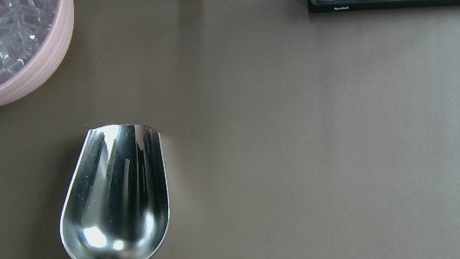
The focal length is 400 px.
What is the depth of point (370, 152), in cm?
42.8
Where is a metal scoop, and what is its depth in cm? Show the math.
Location: (116, 209)
Edges: (60, 230), (147, 258)
Apparent size = √((147 - 60)² + (258 - 230)²) = 91 px
True size ≈ 8.2 cm
Depth = focal length × true size / apparent size = 400 × 8.2 / 91 = 36.0 cm
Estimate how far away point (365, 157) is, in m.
0.427
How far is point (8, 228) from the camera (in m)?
0.400
